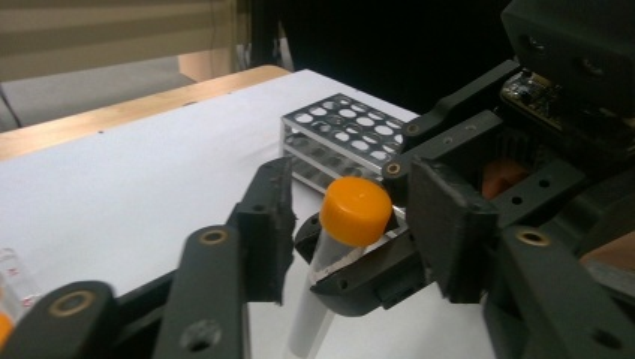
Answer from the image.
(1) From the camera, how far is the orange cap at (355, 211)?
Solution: Approx. 3.7 in
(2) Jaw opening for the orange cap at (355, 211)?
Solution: Approx. 0.8 in
